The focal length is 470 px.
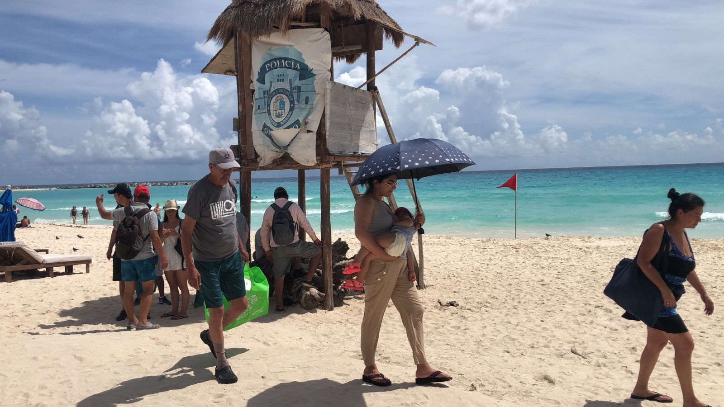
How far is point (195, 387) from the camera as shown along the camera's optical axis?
3.62m

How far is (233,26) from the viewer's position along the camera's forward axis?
7273mm

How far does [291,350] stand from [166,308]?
2.97 m

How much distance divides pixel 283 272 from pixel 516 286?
4.31m

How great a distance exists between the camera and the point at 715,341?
5.36m

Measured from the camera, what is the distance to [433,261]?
1127 centimetres

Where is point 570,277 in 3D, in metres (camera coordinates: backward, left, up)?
(-9.09, -4.05, -1.44)

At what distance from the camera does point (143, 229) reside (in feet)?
17.3

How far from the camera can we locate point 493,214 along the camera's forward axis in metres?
28.6

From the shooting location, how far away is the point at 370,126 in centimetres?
768

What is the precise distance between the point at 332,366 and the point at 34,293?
642 centimetres

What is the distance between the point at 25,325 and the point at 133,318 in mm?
1627

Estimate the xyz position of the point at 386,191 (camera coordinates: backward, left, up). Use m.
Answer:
(-3.52, -0.18, 0.09)

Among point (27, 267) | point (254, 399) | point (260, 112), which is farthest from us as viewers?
point (27, 267)

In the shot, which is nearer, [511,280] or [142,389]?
[142,389]

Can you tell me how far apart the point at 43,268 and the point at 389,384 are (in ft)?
30.1

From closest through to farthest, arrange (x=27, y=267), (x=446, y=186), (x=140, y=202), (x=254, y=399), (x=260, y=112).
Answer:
1. (x=254, y=399)
2. (x=140, y=202)
3. (x=260, y=112)
4. (x=27, y=267)
5. (x=446, y=186)

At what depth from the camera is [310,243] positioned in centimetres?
699

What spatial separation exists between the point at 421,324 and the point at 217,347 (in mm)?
1637

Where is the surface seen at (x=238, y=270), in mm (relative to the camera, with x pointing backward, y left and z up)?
(-3914, 1030, -562)

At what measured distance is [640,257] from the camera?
11.1 feet

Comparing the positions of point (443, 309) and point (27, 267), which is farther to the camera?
point (27, 267)

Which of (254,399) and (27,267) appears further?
(27,267)
